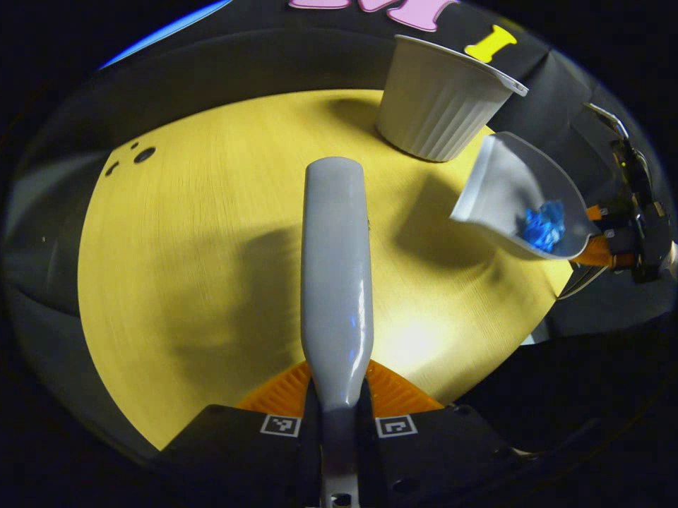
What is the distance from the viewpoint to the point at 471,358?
20.3 cm

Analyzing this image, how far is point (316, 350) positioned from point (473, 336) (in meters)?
0.214

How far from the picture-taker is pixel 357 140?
0.307 meters

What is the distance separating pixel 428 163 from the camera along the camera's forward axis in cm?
31.8

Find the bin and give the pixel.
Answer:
(440,106)

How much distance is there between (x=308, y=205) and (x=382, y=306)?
0.146 m

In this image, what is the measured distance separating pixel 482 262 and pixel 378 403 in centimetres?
25.2

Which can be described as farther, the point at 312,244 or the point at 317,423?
the point at 312,244

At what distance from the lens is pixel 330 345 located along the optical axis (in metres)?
0.094

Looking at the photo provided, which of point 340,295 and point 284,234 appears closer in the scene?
point 340,295

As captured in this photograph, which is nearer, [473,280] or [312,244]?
[312,244]

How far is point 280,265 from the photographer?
0.707ft

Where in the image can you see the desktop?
(207,233)

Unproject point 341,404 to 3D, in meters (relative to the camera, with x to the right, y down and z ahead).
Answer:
(0.001, 0.082, 0.086)

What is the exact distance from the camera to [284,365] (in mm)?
182

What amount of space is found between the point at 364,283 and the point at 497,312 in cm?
23.5

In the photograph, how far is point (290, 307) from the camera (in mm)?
203

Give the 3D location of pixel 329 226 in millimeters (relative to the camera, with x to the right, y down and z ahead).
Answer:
(-5, -16, 113)

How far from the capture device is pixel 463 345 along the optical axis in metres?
0.209
